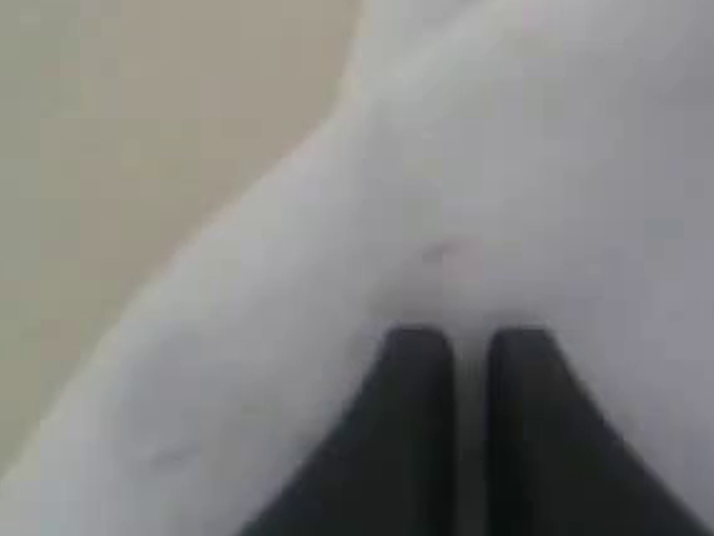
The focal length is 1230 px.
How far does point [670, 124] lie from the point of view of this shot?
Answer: around 143 mm
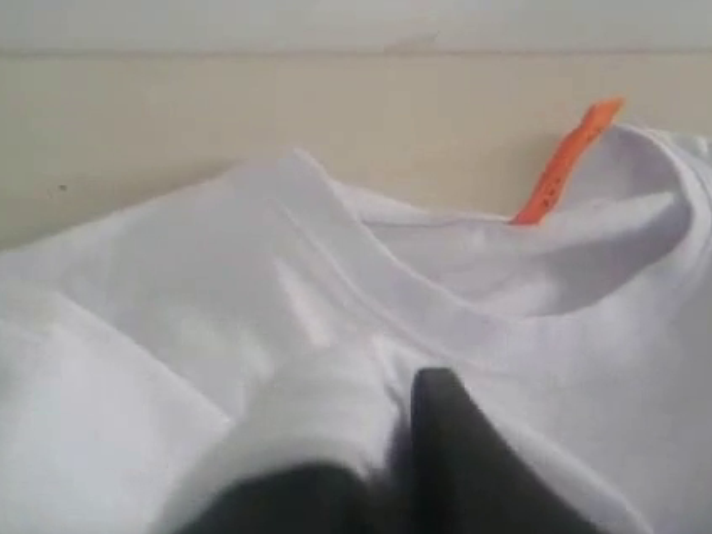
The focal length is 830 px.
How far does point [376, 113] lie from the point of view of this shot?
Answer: around 315 mm
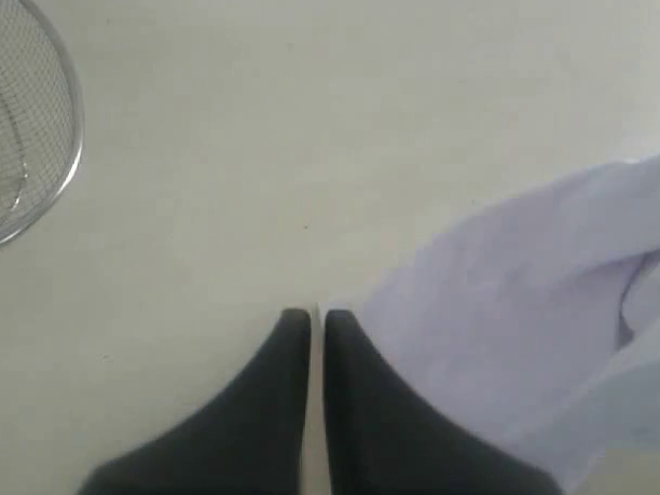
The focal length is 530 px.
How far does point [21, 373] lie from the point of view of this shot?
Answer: around 331 mm
